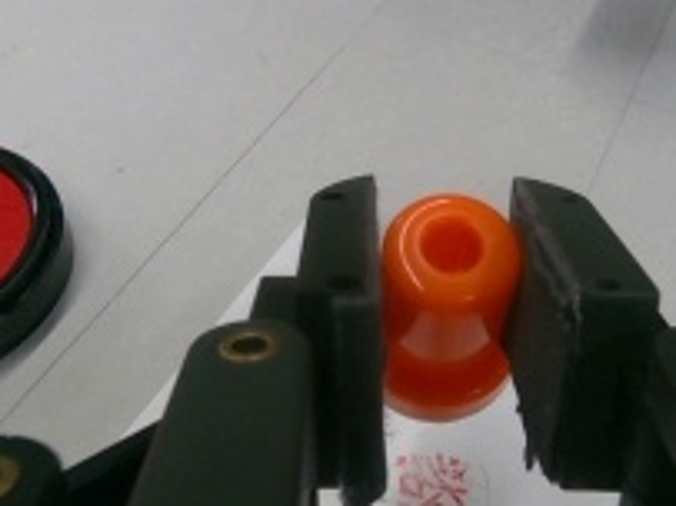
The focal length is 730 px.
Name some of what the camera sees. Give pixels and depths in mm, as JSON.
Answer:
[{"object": "small red snowflake-like imprint", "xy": [434, 491], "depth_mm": 145}, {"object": "orange stamp", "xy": [447, 311], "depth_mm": 96}]

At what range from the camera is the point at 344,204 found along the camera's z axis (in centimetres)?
9.7

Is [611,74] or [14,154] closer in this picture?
[14,154]

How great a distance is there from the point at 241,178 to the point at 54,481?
0.149m

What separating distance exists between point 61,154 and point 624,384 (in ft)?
0.567

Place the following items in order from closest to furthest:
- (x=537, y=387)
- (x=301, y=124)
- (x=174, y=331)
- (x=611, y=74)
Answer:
(x=537, y=387) < (x=174, y=331) < (x=301, y=124) < (x=611, y=74)

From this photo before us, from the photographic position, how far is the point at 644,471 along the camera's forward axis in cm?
7.4

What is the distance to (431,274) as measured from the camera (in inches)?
3.77

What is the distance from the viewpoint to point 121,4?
255 millimetres

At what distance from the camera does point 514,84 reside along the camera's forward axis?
0.235m

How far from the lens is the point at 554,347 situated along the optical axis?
3.24 inches

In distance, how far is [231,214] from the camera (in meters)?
0.194

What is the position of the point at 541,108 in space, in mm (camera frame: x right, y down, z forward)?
(64, -45, 227)

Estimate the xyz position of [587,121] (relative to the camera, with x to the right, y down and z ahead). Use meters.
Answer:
(0.078, -0.041, 0.224)

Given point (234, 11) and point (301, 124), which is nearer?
point (301, 124)

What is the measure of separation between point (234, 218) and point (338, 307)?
0.121m

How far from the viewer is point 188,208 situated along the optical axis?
0.195 metres

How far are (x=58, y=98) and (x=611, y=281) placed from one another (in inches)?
7.42
